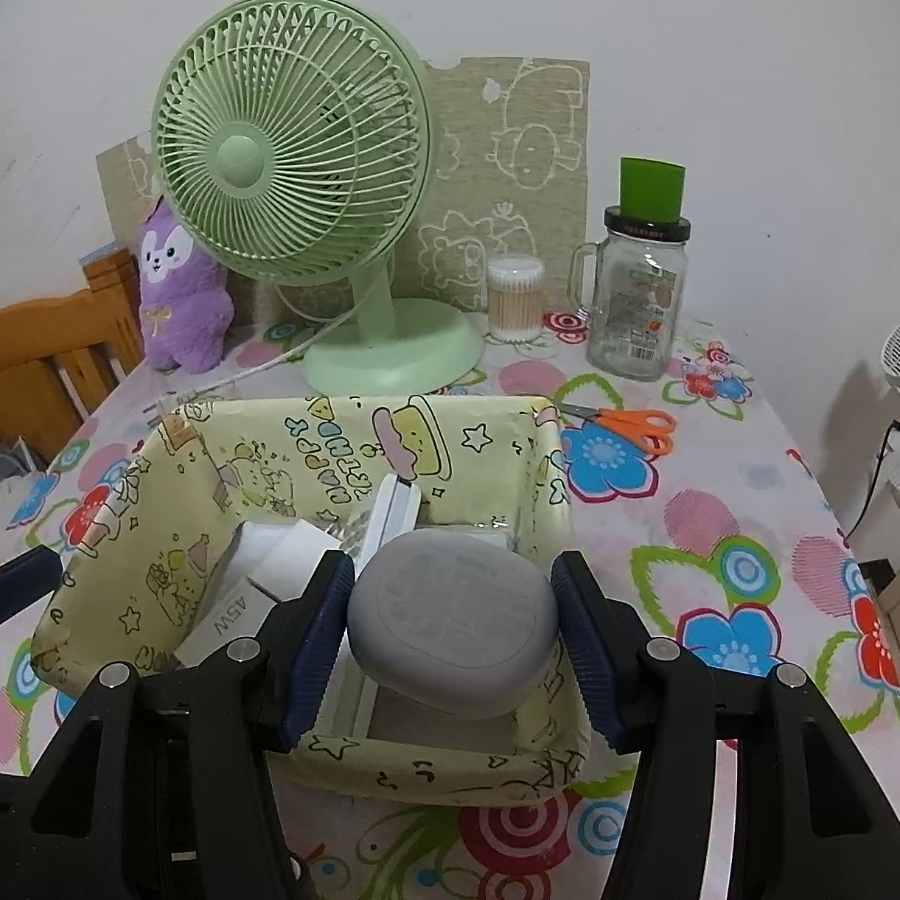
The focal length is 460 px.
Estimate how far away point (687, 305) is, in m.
0.46
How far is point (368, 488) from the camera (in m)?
0.23
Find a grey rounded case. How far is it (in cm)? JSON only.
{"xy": [452, 617], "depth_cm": 9.8}
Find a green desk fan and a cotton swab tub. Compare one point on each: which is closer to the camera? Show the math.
Green desk fan: at (294, 164), depth ≈ 21.1 cm
Cotton swab tub: at (515, 300), depth ≈ 40.5 cm
Depths: 21.1 < 40.5
Answer: green desk fan
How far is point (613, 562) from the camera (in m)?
0.24
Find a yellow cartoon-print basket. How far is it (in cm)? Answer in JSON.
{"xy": [161, 517], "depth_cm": 19.1}
